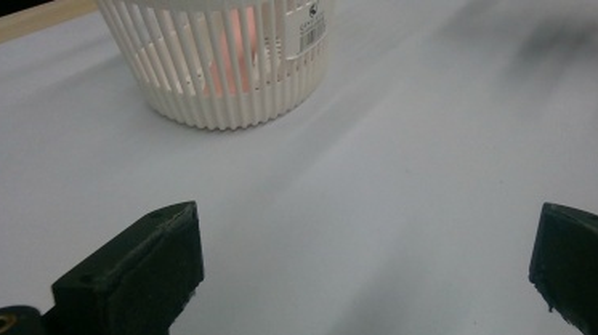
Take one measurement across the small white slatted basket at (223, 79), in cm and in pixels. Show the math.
Physical span ≈ 12.9 cm
Edges: (129, 64), (326, 64)
Span in pixels = 326 − 129 = 197 px
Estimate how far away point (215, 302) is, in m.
0.166
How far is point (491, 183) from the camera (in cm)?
22.5
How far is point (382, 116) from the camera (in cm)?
26.4
